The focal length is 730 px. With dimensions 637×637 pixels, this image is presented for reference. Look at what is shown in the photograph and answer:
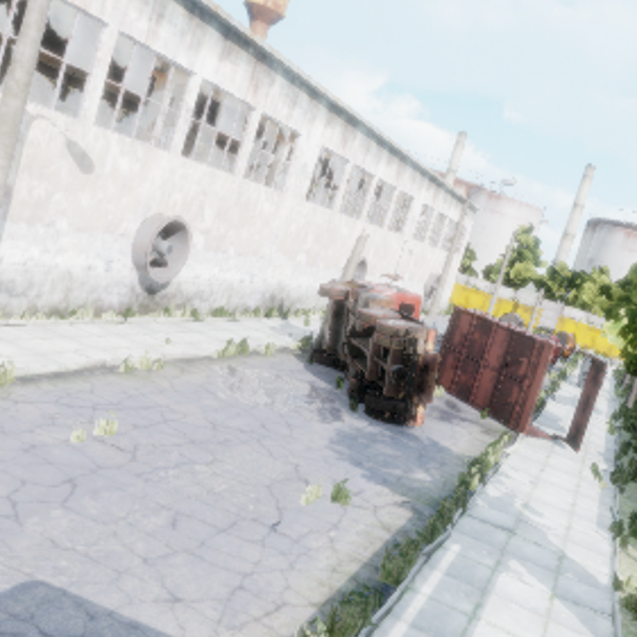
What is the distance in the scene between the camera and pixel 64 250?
20.6 m

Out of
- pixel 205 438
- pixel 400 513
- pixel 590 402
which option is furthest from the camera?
pixel 590 402

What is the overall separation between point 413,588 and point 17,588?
211 inches

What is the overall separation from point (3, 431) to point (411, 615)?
710 cm

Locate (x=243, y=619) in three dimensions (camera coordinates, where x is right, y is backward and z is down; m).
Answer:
(-0.84, -8.75, 3.54)

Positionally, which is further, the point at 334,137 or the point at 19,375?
the point at 334,137

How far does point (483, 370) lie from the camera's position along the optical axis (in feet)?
83.3

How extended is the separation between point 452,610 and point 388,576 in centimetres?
101

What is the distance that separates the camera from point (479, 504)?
15.3 metres

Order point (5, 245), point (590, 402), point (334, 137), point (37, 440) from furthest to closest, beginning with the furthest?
point (334, 137), point (590, 402), point (5, 245), point (37, 440)

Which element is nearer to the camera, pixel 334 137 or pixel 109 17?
pixel 109 17

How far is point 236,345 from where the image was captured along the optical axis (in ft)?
74.8

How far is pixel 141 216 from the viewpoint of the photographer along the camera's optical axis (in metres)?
23.1

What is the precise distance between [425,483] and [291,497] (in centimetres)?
395

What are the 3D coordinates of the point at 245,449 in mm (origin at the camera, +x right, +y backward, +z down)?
(-1366, -14602, 2582)

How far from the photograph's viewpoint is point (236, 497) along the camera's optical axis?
12194 millimetres

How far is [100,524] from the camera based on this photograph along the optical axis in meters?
10.1

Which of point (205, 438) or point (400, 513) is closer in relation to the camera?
point (400, 513)

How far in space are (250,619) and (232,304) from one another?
21739 mm

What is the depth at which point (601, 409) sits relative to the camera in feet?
114

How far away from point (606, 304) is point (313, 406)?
15402 millimetres

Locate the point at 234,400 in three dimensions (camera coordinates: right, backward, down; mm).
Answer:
(-1949, -17896, 1958)

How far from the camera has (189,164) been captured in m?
24.3
